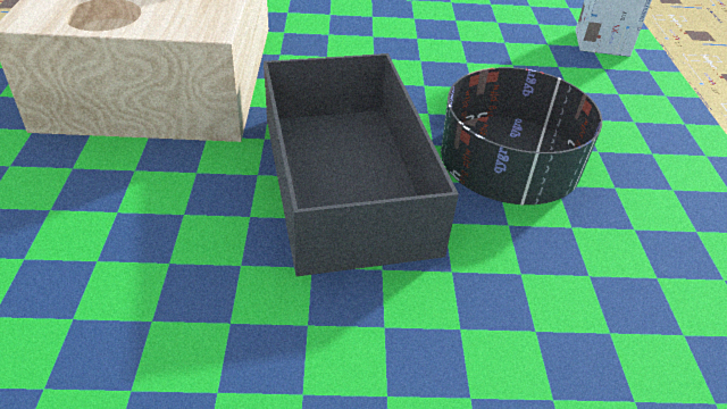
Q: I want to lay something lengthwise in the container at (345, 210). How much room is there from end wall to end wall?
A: 127 mm
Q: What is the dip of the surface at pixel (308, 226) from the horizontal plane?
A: 90 deg
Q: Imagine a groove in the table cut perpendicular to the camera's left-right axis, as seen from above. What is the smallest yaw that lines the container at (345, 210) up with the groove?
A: 15 deg
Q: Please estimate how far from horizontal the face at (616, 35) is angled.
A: 90 deg
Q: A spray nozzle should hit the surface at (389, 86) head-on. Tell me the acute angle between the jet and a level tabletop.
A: 0 deg
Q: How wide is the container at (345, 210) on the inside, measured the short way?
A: 72 mm
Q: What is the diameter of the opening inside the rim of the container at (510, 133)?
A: 85 mm
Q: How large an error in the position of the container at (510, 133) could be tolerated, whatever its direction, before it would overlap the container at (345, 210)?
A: 21 mm
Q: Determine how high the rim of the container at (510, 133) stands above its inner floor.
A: 35 mm
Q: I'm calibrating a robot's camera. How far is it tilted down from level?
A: 42 deg
